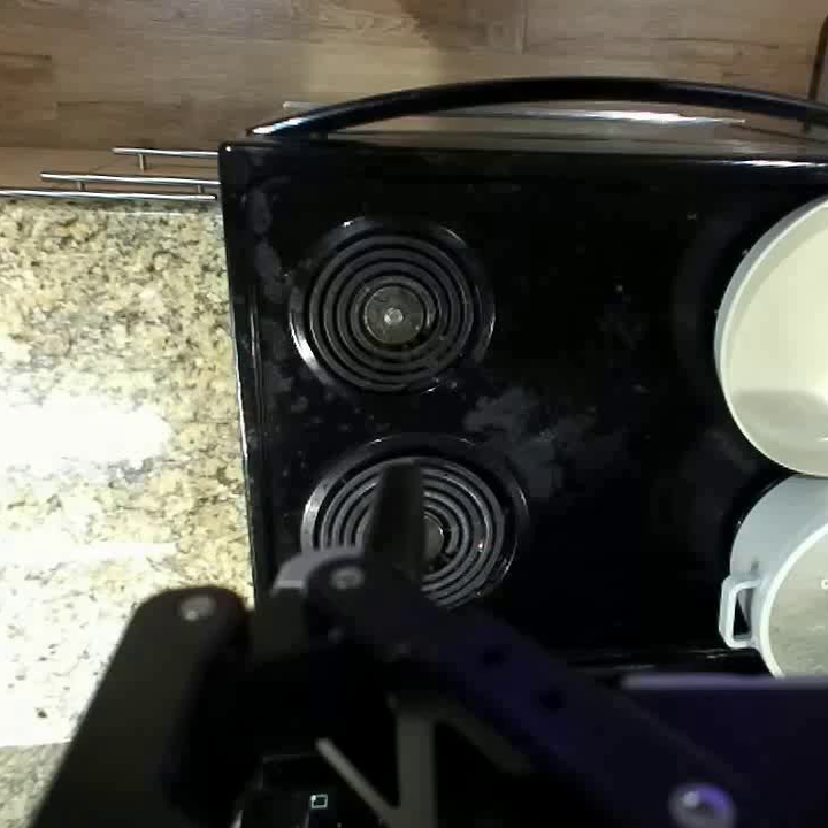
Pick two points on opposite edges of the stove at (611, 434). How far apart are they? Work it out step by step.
Actual size ≈ 56.0 cm
Edge pixels: (603, 664), (622, 141)
Size in pixels = √((622 − 603)² + (664 − 141)²) = 523 px
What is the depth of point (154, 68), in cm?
152.8
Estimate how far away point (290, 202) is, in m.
0.714
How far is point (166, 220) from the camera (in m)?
0.732
